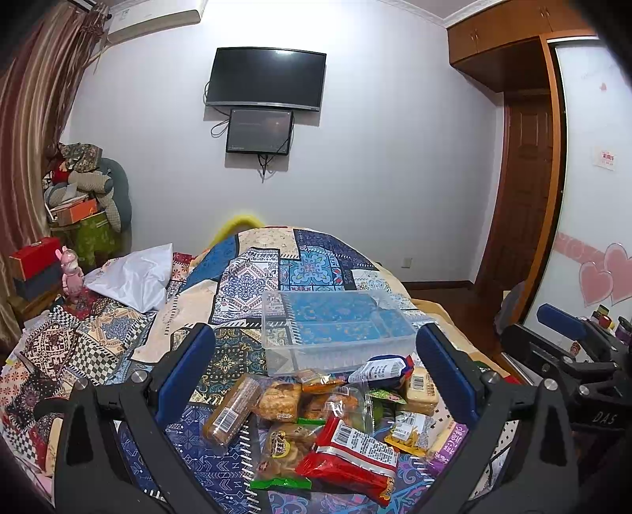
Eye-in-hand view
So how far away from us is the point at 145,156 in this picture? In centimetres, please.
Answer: 125.0
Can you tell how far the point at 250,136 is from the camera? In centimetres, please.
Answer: 129.2
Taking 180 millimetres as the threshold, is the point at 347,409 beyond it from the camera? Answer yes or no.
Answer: yes
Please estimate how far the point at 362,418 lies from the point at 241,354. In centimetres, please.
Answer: 23.2
